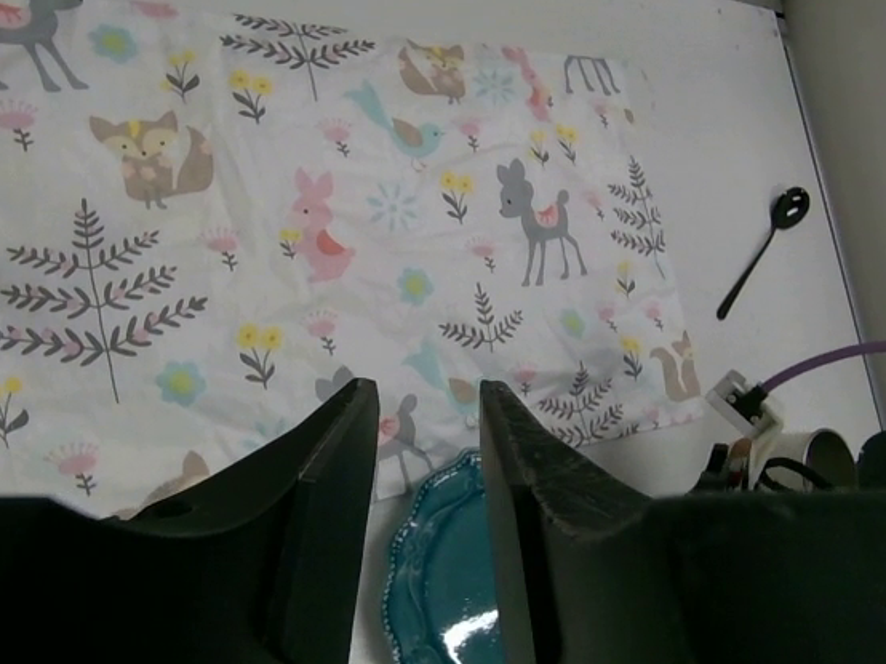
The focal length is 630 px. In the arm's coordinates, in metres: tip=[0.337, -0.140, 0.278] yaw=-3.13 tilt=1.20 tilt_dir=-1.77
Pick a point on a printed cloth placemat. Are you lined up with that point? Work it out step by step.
Printed cloth placemat: at (205, 218)
Where the gripper would land, going straight down: (236, 449)
Gap right in the image: about -0.030 m
Gap up in the image: about 0.141 m
Image right, in the arm's axes = (cos(yaw), sin(yaw)) = (cos(-3.13), sin(-3.13)) = (-1.000, -0.012)
Image up, in the arm's axes = (-sin(yaw), cos(yaw)) = (0.012, -1.000)
Move = gap right * image right + gap up * image up = -0.030 * (-1.000, -0.012) + 0.141 * (0.012, -1.000) = (0.032, -0.141) m
Target = tip + move = (0.337, -0.140) + (0.032, -0.141) = (0.369, -0.281) m
Distance to move = sqrt(0.032^2 + (-0.141)^2) = 0.145 m
Lined up (within 0.02 m)? 0.145 >= 0.02, so no
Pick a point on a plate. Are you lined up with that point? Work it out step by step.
Plate: at (439, 608)
Where the gripper would land, going straight down: (236, 449)
Gap right in the image: about 0.135 m
Gap up in the image: about -0.101 m
Image right, in the arm's axes = (cos(yaw), sin(yaw)) = (cos(-3.13), sin(-3.13)) = (-1.000, -0.012)
Image up, in the arm's axes = (-sin(yaw), cos(yaw)) = (0.012, -1.000)
Move = gap right * image right + gap up * image up = 0.135 * (-1.000, -0.012) + (-0.101) * (0.012, -1.000) = (-0.136, 0.099) m
Target = tip + move = (0.337, -0.140) + (-0.136, 0.099) = (0.201, -0.041) m
Distance to move = sqrt((-0.136)^2 + 0.099^2) = 0.168 m
Lined up (within 0.02 m)? 0.168 >= 0.02, so no
